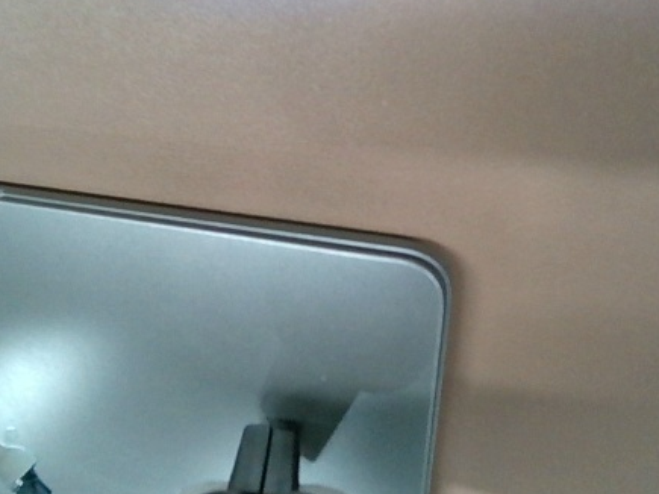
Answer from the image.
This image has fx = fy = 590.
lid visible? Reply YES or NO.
YES

